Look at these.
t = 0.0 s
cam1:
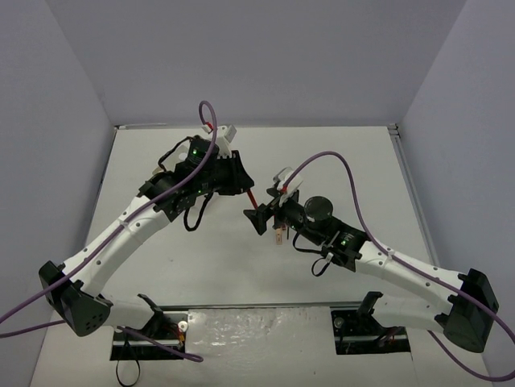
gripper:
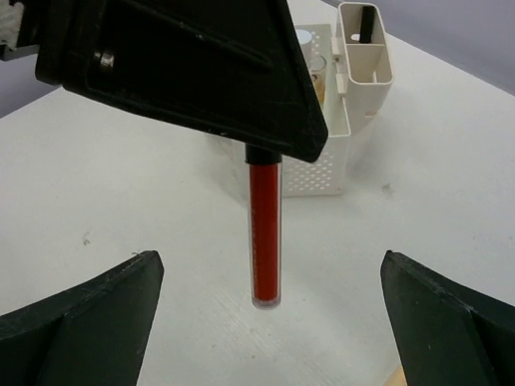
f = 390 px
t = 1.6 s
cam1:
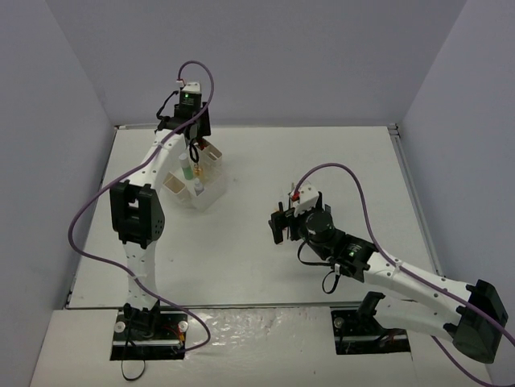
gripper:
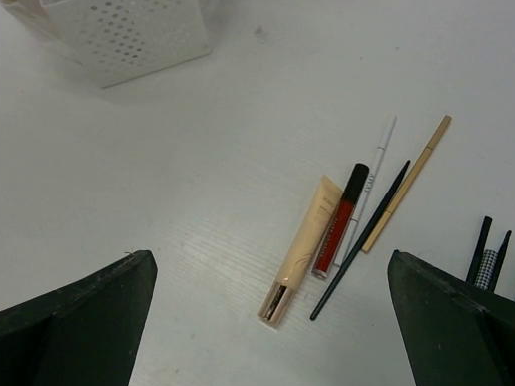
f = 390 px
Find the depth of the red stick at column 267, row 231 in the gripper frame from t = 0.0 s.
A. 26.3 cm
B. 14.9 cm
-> B
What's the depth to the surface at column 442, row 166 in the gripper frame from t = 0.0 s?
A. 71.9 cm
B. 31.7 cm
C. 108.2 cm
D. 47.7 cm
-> D
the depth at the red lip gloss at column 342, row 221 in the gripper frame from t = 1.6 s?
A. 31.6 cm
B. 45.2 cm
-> A
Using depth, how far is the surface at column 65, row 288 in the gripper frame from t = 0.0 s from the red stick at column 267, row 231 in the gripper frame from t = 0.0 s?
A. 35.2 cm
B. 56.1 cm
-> A
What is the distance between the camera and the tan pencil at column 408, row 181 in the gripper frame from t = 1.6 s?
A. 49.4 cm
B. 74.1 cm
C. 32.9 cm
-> C
